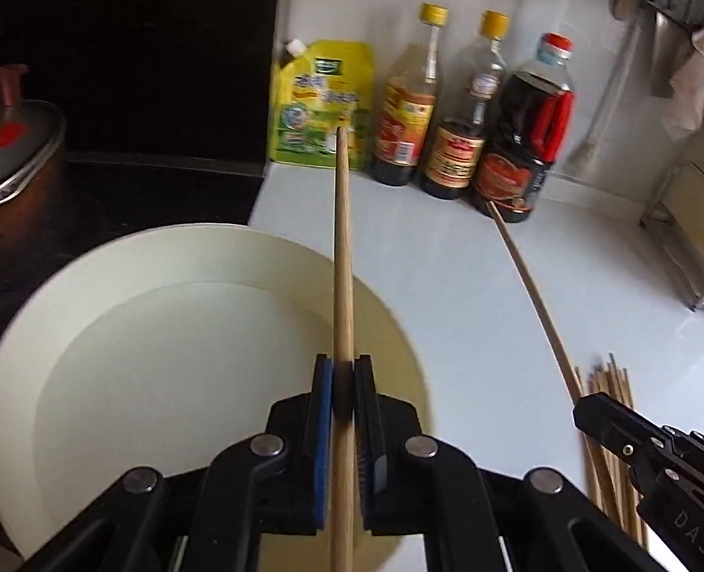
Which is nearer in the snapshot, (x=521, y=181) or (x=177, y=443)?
(x=177, y=443)

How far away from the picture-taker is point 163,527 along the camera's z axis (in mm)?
63

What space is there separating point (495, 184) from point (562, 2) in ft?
0.93

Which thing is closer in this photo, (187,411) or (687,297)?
(187,411)

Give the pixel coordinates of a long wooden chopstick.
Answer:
(341,252)

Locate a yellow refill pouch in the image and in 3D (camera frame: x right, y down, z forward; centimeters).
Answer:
[321, 112], at (-4.0, -22.9, 50.2)

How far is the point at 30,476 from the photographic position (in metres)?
0.19

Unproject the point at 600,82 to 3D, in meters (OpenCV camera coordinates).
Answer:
(0.372, -0.295, 0.463)

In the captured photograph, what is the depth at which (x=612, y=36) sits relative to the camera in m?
0.41

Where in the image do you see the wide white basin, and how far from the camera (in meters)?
(32,323), 0.225 meters

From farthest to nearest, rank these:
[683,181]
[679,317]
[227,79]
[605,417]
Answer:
[683,181]
[679,317]
[227,79]
[605,417]

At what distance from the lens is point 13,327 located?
0.21 meters

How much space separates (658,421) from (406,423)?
1.366ft

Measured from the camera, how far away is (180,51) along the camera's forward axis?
390 mm

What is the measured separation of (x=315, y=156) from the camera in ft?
1.74

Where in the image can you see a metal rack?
[701, 244]

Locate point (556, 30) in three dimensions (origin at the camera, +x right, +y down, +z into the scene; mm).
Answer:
(282, -341, 419)

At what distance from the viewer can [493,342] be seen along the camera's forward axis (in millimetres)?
379

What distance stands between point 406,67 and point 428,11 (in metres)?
0.08

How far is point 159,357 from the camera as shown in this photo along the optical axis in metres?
0.28

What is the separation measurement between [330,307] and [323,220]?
171mm
